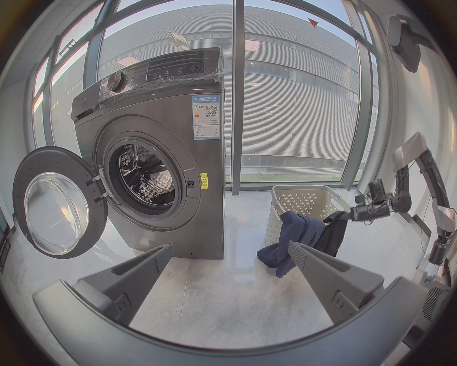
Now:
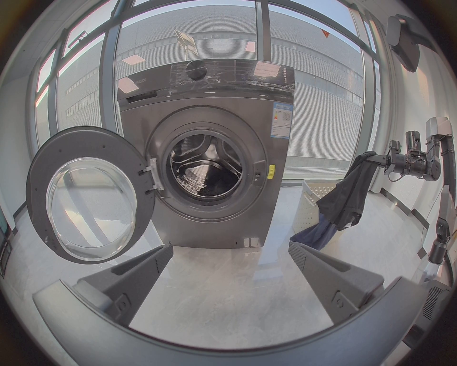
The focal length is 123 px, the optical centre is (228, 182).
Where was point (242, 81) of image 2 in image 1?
[153, 81]
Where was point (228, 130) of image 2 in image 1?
[150, 137]
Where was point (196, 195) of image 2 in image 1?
[146, 202]
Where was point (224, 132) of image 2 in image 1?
[147, 139]
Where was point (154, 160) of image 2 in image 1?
[101, 170]
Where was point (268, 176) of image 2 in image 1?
[202, 186]
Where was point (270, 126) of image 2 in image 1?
[192, 126]
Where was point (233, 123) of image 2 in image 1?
[154, 129]
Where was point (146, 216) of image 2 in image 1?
[99, 221]
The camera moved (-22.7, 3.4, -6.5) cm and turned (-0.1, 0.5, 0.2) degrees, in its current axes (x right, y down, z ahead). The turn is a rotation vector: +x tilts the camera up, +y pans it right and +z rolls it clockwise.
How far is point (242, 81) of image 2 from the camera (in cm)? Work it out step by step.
Same point in image 1: (153, 81)
Lens distortion: too large to triangulate
Estimated depth ≈ 28.3 cm
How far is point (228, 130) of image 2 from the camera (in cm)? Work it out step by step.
Same point in image 1: (150, 137)
Lens distortion: too large to triangulate
Estimated depth ≈ 37.1 cm
